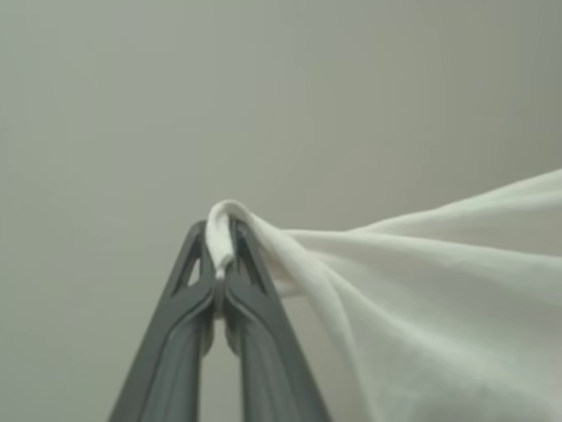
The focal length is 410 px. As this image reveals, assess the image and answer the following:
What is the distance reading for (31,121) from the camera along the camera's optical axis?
339mm

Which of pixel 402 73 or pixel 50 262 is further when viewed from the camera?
pixel 402 73

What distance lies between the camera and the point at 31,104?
0.338 metres

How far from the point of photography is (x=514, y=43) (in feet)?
1.556

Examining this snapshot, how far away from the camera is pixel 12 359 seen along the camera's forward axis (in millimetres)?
355

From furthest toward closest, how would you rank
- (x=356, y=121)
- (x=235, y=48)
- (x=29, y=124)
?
(x=356, y=121) > (x=235, y=48) > (x=29, y=124)

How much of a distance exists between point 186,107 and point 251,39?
0.298ft

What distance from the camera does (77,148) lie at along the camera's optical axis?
13.78 inches

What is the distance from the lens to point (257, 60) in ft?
1.294

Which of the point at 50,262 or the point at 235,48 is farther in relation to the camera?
the point at 235,48

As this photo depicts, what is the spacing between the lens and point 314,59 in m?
0.411

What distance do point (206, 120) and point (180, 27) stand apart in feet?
0.298

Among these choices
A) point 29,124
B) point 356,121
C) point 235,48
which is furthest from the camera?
point 356,121

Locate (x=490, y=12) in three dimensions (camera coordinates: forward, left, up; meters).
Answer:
(0.460, -0.214, 0.206)

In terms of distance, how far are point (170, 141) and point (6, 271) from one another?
19.8 cm

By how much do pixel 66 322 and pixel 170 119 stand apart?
8.89 inches

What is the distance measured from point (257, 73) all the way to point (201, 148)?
0.091 metres

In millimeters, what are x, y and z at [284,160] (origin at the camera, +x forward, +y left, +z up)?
(418, -3, 52)

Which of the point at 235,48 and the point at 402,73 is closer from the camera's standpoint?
the point at 235,48

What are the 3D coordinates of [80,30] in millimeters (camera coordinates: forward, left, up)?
(346, 183, 168)

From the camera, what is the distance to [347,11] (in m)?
0.416

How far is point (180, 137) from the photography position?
0.378 metres

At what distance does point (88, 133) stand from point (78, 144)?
1.4cm
